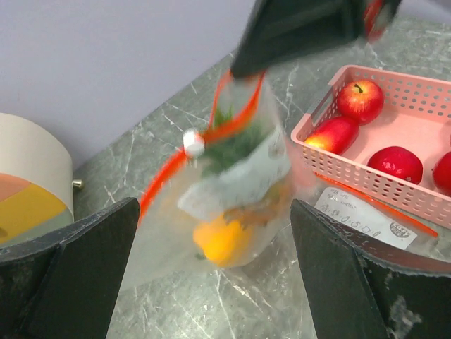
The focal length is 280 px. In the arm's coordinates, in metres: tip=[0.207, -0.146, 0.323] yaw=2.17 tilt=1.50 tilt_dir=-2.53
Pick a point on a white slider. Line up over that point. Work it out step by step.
White slider: pixel (193, 141)
Where the gripper would land: (284, 309)
Gap right in the image ≈ -0.029 m
Gap up in the image ≈ 0.066 m
Image right, in the arm's axes = (cos(yaw), sin(yaw)) = (cos(2.17), sin(2.17)) = (-0.564, 0.826)
Image up, in the arm's axes = (-sin(yaw), cos(yaw)) = (-0.826, -0.564)
Move = gap right * image right + gap up * image up = -0.029 * (-0.564, 0.826) + 0.066 * (-0.826, -0.564) = (-0.038, -0.061) m
Goal = tip + move = (0.207, -0.146) + (-0.038, -0.061) = (0.169, -0.207) m
Length of the move = sqrt((-0.038)^2 + (-0.061)^2) = 0.072 m
Lined up already (within 0.02 m)? 0.072 >= 0.02, so no
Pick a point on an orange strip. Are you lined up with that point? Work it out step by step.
Orange strip: pixel (398, 215)
Where the gripper would land: (284, 309)
Gap right in the image ≈ 0.187 m
Gap up in the image ≈ 0.120 m
Image right, in the arm's axes = (cos(yaw), sin(yaw)) = (cos(2.17), sin(2.17)) = (-0.564, 0.826)
Image up, in the arm's axes = (-sin(yaw), cos(yaw)) = (-0.826, -0.564)
Move = gap right * image right + gap up * image up = 0.187 * (-0.564, 0.826) + 0.120 * (-0.826, -0.564) = (-0.205, 0.087) m
Goal = tip + move = (0.207, -0.146) + (-0.205, 0.087) = (0.002, -0.059) m
Length of the move = sqrt((-0.205)^2 + 0.087^2) = 0.223 m
Lined up (within 0.02 m)? 0.223 >= 0.02, so no
